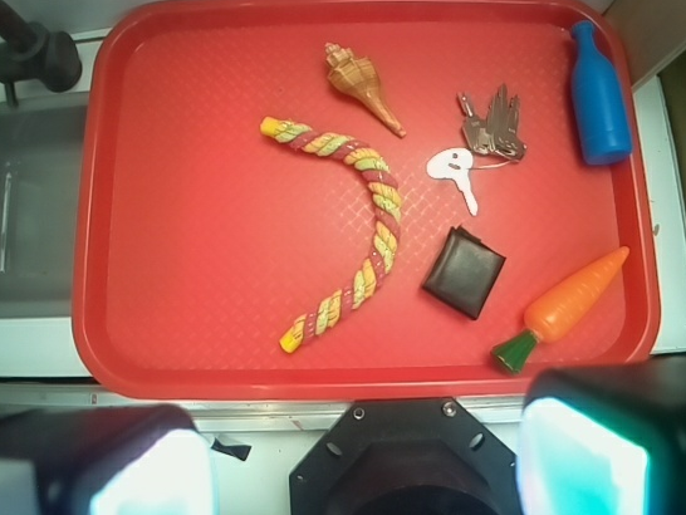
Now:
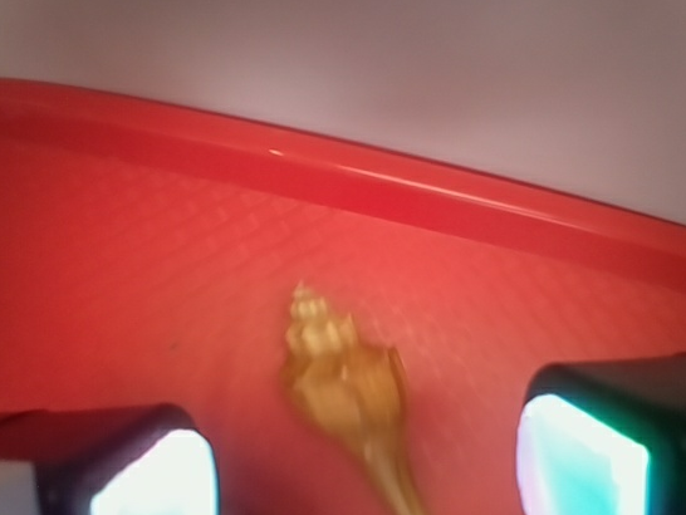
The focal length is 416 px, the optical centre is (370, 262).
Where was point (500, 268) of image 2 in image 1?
[418, 26]
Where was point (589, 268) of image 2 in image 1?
[460, 18]
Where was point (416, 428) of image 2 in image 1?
[392, 92]
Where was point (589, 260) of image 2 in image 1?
[459, 14]
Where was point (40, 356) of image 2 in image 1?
[226, 102]
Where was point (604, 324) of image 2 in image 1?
[470, 40]
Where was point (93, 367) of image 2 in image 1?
[251, 100]
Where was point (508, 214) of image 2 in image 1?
[415, 0]
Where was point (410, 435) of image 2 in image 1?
[390, 94]
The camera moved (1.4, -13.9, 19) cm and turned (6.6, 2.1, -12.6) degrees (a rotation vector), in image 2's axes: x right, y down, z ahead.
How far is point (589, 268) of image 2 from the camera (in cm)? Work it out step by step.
Same point in image 1: (460, 18)
Lens distortion: too large to triangulate
Estimated depth ≈ 15.2 cm
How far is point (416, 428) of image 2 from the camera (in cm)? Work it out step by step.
Same point in image 1: (392, 92)
Lens distortion: small
With the camera's turn undone = (392, 92) rotated by (-6.6, -2.1, 12.6) degrees = (406, 152)
Disparity in y = 152 - 428 = -276 px
Pixels from centre = 152 - 262 = -110 px
Depth = (focal length × move down - pixels from centre × move ahead) / disparity = (416 × (-13.9) - (-110) × 19) / (-276) = (-5782.4 - (-2090)) / (-276) = -3692.4 / (-276) = 13.4 cm
